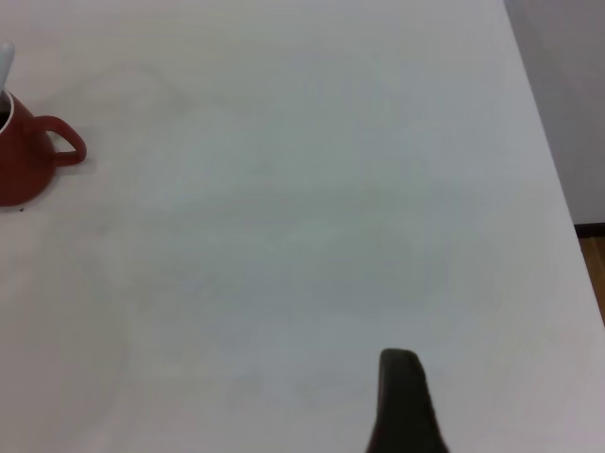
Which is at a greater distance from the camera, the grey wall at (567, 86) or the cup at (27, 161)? grey wall
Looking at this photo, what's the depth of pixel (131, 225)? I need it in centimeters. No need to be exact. 46
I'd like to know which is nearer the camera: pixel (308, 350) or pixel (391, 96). pixel (308, 350)
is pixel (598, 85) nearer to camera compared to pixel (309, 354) no
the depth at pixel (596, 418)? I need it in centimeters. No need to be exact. 39
